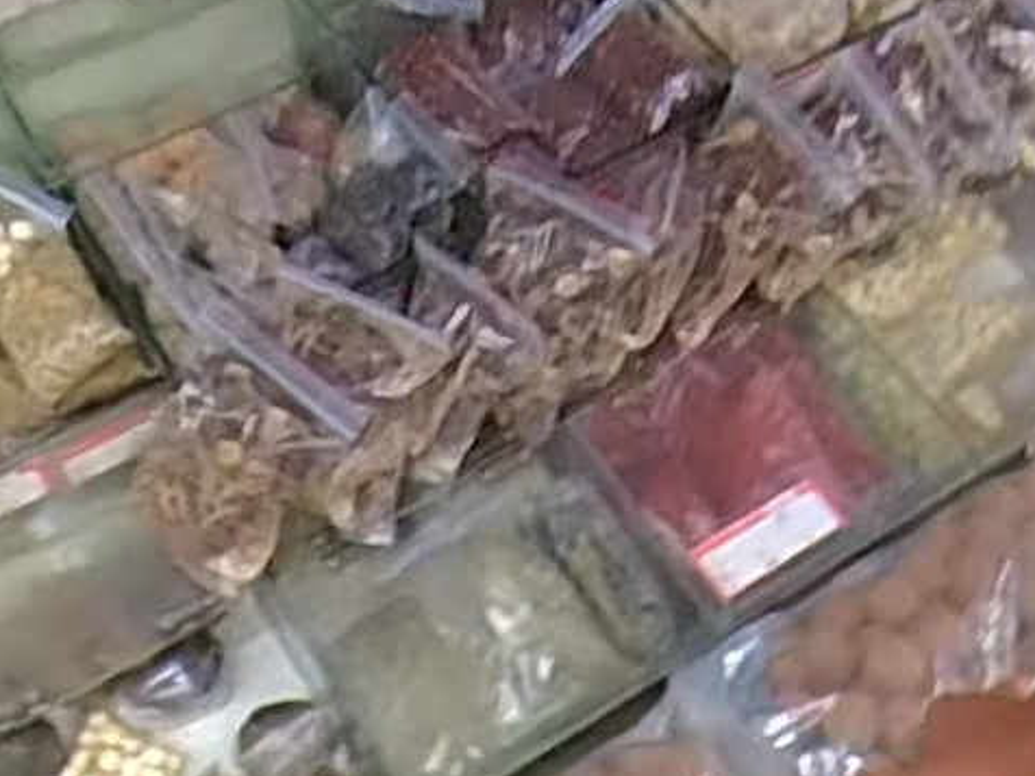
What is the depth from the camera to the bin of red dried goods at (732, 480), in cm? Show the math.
Edge pixels: (667, 361), (803, 557)
Real size parallel to the image plane ~ 15.4 cm
Size in the image = sqrt((803 - 667)**2 + (557 - 361)**2) = 239 px
Focal length ~ 1480 px
Depth = focal length * real size / size in the image = 1480 * 15.4 / 239 = 95.4 cm
